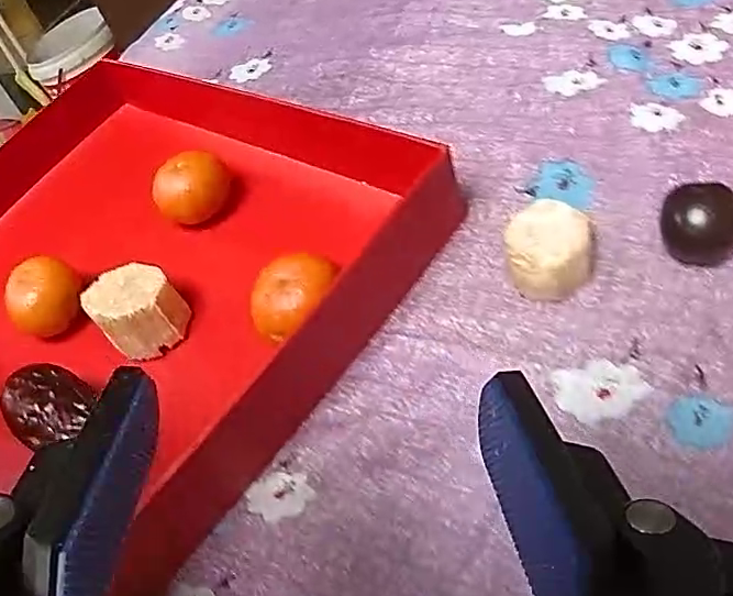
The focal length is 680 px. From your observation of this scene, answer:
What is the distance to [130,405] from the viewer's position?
10.2 cm

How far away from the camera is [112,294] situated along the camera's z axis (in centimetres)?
23.7

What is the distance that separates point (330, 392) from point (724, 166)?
6.32 inches

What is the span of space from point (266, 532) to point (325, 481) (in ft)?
0.078

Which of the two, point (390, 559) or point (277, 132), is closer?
point (390, 559)

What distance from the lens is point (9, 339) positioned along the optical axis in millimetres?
271

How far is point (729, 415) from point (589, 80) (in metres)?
0.161

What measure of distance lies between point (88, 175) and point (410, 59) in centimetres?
17.9

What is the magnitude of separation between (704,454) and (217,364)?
0.162m

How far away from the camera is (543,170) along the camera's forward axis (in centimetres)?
24.7

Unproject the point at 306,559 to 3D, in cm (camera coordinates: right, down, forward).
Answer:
(-1.6, 7.6, 18.4)

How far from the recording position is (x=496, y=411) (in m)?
0.113

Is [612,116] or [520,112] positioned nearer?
[612,116]

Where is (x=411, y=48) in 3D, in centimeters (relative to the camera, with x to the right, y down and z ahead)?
(2.3, -12.0, 31.3)

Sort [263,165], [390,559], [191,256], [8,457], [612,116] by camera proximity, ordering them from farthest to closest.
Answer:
[263,165]
[191,256]
[612,116]
[8,457]
[390,559]

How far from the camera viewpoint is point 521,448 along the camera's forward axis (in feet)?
0.327

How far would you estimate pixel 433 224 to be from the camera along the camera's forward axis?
231 mm

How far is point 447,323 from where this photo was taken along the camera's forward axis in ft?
0.725

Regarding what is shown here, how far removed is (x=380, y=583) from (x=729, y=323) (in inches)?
4.96

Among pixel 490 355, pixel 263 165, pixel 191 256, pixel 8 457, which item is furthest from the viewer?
pixel 263 165

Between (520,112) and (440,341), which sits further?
(520,112)

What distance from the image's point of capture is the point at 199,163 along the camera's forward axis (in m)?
0.271

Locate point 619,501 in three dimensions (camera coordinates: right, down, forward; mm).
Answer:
(34, 28, 84)
